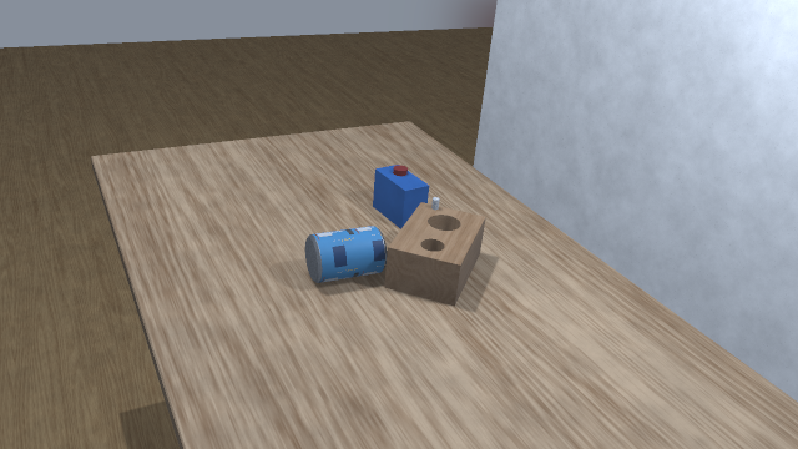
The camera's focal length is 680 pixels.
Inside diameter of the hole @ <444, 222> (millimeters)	53
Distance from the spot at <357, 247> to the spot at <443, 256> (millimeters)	129
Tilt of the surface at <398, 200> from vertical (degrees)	1
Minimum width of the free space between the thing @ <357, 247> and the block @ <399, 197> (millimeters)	115
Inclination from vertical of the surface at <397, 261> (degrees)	0
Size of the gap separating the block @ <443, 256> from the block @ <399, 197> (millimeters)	38
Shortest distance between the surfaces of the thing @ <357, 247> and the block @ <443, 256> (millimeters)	6
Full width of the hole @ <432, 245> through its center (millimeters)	36
